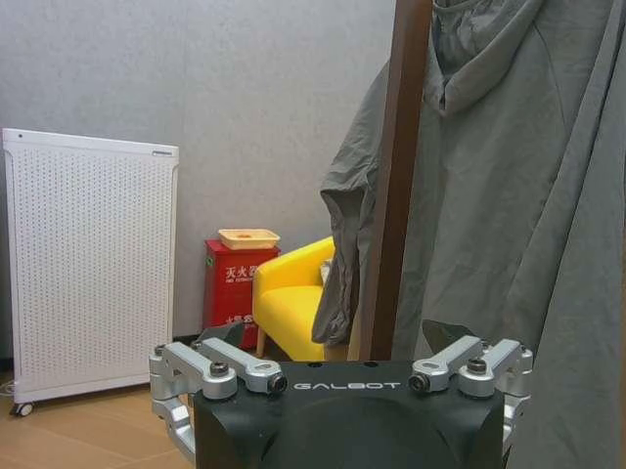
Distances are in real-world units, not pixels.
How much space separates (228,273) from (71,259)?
0.638 m

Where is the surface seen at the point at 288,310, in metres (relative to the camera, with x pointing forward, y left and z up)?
(1.553, 0.104, -0.279)

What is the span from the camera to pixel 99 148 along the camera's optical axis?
1337mm

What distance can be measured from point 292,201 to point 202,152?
0.543 meters

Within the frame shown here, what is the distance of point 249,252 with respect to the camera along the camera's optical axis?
5.976ft

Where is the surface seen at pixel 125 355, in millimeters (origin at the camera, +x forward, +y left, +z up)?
(1488, 728, -443)

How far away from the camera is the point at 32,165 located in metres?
1.248

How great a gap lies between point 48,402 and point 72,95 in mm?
1196

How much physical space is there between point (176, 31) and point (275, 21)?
49.1 cm

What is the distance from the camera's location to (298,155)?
210.8cm

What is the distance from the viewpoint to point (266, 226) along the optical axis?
2.073 meters

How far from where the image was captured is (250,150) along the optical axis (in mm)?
1973

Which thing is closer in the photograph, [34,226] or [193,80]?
[34,226]

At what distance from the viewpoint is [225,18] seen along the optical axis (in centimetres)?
178.4

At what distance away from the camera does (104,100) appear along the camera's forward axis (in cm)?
161.6

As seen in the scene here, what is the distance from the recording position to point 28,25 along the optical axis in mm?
1456

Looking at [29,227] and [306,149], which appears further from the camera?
[306,149]

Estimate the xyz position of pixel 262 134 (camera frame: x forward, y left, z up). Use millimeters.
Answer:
(1987, 264, 547)

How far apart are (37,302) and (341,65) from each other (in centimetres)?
180.4

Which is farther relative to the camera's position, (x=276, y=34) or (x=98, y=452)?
(x=276, y=34)

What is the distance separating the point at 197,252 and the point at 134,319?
506mm
